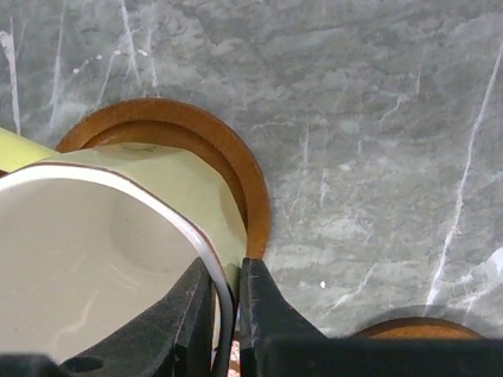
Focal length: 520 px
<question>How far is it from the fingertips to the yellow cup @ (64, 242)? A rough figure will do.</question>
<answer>0.06 m.</answer>
